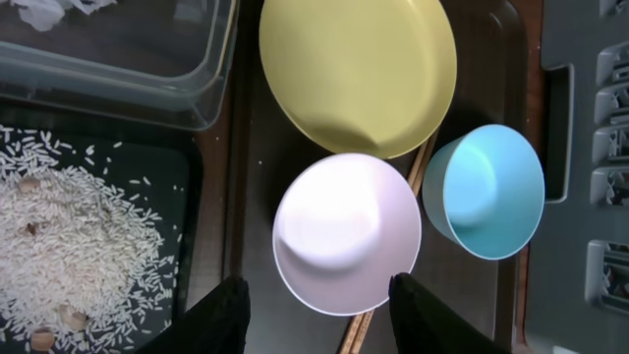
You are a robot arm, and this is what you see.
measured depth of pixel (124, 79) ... 142 mm
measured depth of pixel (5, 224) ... 204 mm
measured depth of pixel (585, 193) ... 316 mm
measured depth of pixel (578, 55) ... 333 mm
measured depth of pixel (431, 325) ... 64 mm
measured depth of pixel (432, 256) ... 315 mm
